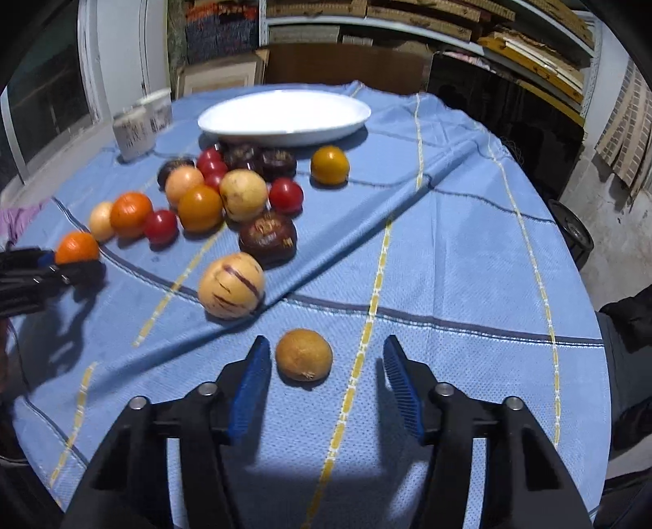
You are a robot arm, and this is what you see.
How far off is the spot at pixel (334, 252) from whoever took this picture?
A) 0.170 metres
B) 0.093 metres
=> A) 0.170 metres
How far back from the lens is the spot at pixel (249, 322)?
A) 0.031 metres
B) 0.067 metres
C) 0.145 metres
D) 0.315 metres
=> C) 0.145 metres
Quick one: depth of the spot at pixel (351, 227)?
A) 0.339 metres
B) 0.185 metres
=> B) 0.185 metres
